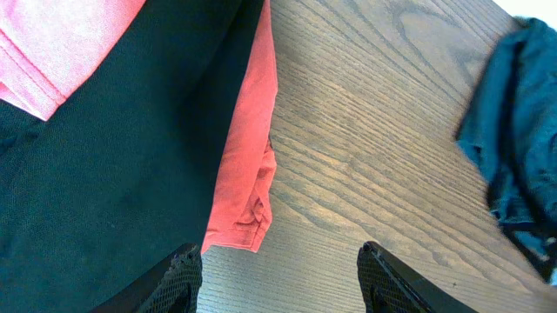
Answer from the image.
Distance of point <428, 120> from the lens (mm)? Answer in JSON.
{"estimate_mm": 331}
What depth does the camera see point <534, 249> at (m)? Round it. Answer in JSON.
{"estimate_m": 0.33}
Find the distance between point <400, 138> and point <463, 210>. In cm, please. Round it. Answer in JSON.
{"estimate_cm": 13}
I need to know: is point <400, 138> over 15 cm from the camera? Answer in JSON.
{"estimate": true}
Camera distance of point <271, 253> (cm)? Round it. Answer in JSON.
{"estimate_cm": 26}
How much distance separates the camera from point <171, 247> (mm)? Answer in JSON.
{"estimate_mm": 216}
